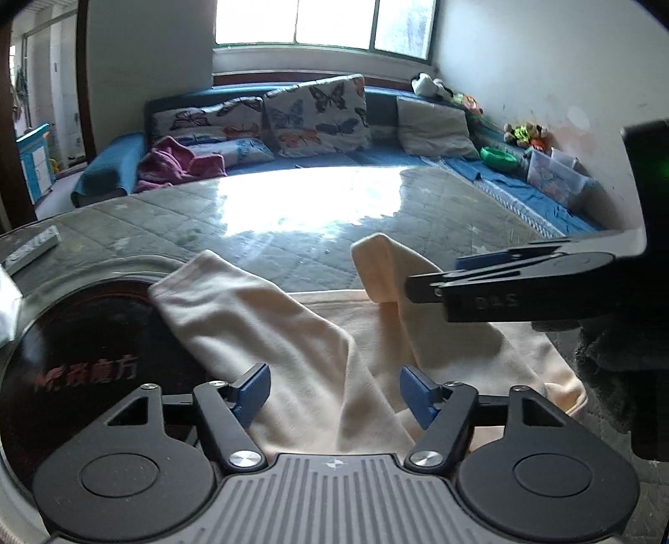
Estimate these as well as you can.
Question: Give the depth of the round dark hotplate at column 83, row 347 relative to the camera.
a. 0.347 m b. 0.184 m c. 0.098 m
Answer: b. 0.184 m

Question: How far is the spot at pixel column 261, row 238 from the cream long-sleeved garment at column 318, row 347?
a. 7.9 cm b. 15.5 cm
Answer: b. 15.5 cm

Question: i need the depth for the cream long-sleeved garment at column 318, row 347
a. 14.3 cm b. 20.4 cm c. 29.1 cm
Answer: b. 20.4 cm

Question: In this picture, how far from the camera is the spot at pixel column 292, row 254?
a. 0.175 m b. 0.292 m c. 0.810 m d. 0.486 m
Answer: b. 0.292 m

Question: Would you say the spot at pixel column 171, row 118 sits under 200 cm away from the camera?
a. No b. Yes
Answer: b. Yes

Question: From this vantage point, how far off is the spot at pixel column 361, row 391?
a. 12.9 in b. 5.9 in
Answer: b. 5.9 in

